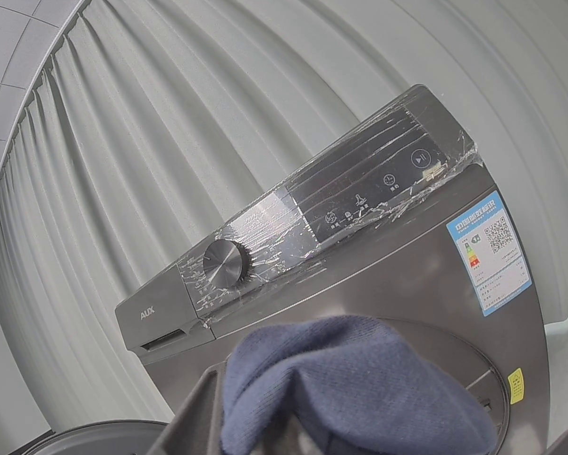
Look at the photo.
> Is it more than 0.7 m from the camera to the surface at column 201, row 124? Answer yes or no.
Yes
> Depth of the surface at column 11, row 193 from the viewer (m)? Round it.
Close to 1.43 m.
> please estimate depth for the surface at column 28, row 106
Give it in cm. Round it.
Roughly 128 cm.
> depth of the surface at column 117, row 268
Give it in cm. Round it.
It's about 101 cm away.
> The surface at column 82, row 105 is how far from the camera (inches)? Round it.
Close to 41 in.
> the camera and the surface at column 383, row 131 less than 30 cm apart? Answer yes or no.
Yes
